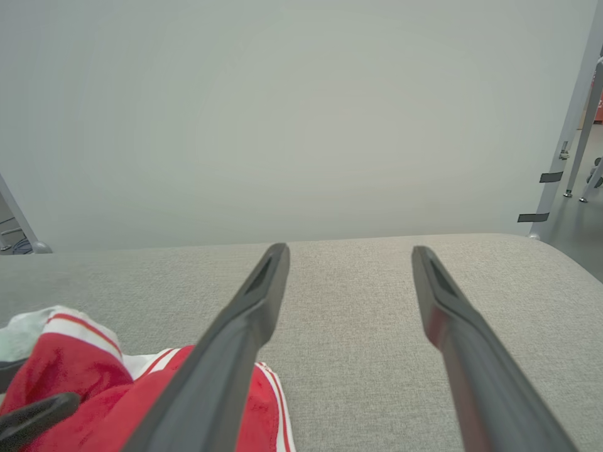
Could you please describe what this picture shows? Two grey gripper fingers reach over a light grey, fabric-like surface with a red and white striped cloth item at the lower left, in front of a plain pale panel.
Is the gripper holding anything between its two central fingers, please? No, the gap is empty.
In this picture, how far from the camera is the point at (94,389) (centimetres)? 17.4
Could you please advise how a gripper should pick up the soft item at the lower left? Pinch a raised fold of the fabric gently and lift slowly, since it is soft and can change shape.
